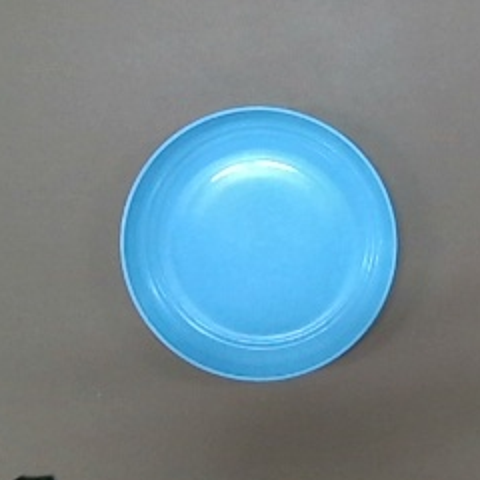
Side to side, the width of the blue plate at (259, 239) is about 199 mm.
